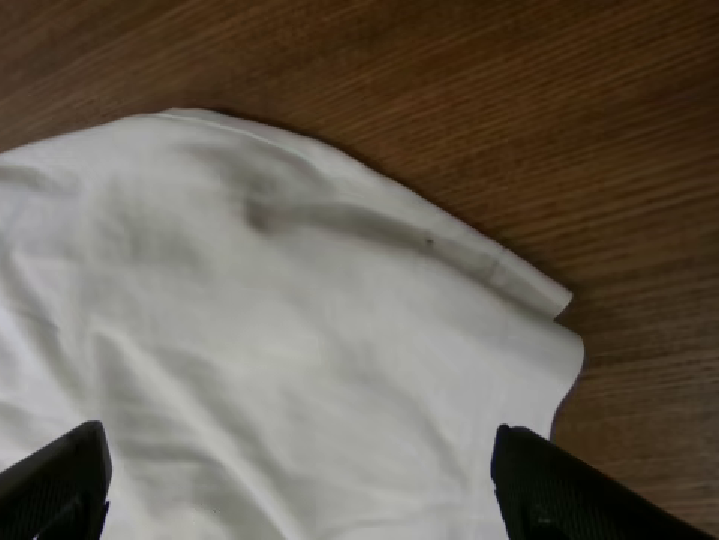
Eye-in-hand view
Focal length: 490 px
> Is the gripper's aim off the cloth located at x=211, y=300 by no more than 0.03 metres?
Nope
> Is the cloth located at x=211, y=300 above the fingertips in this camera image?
Yep
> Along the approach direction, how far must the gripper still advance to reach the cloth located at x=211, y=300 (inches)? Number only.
4.3
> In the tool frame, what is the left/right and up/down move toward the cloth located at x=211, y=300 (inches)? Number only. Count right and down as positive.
(-1.7, 1.0)
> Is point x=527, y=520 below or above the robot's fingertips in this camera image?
Below
